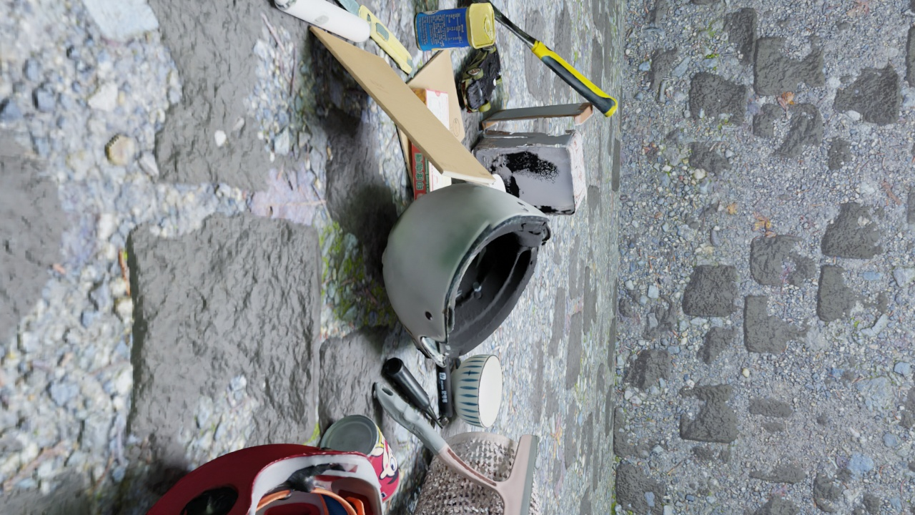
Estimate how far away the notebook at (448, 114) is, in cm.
94.2
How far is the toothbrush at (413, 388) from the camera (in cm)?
91.5
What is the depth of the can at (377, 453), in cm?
72.9
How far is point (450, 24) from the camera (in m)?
0.887
